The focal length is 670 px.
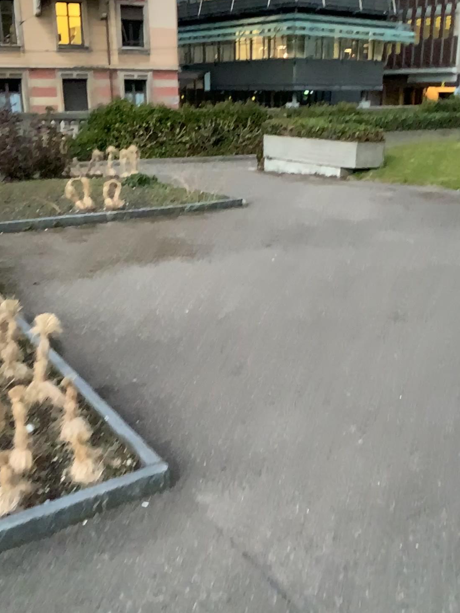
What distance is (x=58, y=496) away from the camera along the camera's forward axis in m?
2.38

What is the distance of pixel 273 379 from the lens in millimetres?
3427

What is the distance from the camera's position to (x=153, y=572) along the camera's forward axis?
6.91 feet

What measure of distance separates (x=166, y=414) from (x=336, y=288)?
2106 millimetres

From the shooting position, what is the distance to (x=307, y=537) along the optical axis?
223cm

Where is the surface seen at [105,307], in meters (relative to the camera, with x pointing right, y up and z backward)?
(-0.84, -0.01, -4.54)

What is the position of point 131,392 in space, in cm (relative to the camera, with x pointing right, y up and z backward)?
(-49, -42, -331)

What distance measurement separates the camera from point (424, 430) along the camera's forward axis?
9.45 feet

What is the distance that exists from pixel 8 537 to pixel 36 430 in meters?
0.63

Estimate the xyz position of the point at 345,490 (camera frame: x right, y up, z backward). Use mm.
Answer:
(430, -683, -2471)

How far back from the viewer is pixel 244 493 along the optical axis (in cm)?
248

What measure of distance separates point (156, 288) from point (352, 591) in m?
3.21

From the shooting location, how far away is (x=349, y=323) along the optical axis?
13.6 feet

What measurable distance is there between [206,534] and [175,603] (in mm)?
327

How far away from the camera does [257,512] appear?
2372mm

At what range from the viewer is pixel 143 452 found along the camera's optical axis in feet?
8.79
